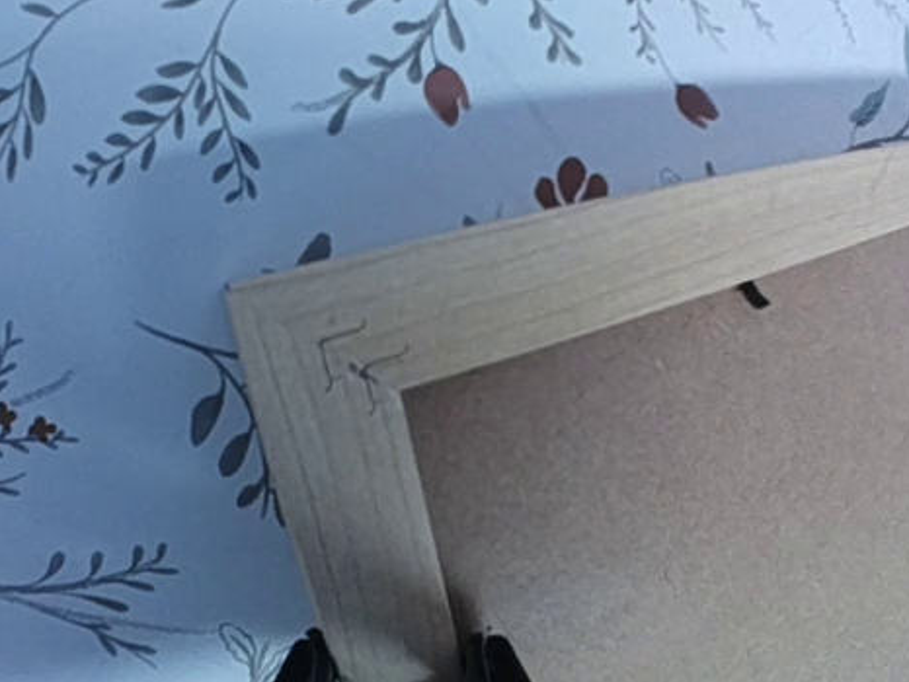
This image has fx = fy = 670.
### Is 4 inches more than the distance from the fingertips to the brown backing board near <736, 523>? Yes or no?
Yes.

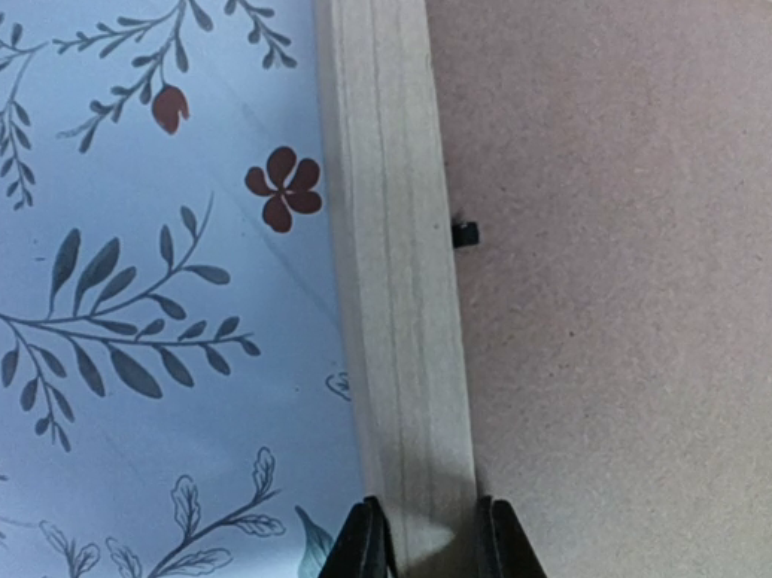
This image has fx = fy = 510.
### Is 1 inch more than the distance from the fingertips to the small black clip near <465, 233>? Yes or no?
No.

